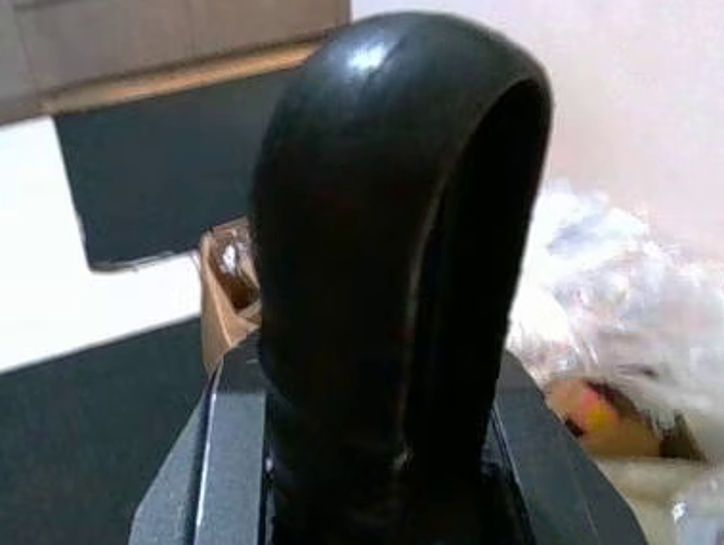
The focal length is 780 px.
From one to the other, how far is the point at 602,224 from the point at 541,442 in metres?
0.837

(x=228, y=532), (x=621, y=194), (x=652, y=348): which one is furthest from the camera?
(x=621, y=194)

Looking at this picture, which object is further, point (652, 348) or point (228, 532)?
point (652, 348)

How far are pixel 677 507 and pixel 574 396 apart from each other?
0.124 meters

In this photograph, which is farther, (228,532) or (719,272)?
(719,272)

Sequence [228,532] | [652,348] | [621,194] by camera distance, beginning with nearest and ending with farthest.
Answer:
1. [228,532]
2. [652,348]
3. [621,194]

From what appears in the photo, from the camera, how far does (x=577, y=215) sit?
2.935 ft

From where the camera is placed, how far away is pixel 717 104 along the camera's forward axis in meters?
0.772

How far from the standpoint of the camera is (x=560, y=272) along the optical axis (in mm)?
804

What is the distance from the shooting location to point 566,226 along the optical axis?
86.7 centimetres

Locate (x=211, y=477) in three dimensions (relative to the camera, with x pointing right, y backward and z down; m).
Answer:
(-0.014, -0.073, 0.019)

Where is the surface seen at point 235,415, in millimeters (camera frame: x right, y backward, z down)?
(-13, -79, 14)

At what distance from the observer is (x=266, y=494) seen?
7.3 centimetres

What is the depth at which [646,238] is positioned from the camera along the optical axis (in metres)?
0.862

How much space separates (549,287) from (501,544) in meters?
0.731

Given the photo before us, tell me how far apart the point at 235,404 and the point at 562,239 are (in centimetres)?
80.0

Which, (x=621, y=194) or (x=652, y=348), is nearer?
(x=652, y=348)

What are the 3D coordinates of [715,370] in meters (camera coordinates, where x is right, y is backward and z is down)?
(0.303, -0.704, 0.083)

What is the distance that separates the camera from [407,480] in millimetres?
70

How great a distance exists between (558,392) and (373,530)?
0.678m

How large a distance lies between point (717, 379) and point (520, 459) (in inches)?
26.94

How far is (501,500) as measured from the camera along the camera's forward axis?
0.075m

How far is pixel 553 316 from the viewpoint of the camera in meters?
0.756
